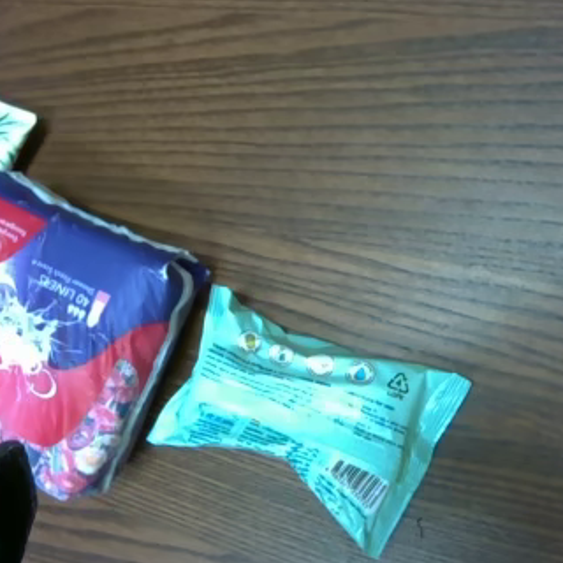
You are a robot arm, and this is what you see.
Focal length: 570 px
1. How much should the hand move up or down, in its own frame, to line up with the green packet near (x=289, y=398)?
8.9 cm down.
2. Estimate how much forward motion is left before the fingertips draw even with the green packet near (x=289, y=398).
13.6 cm forward.
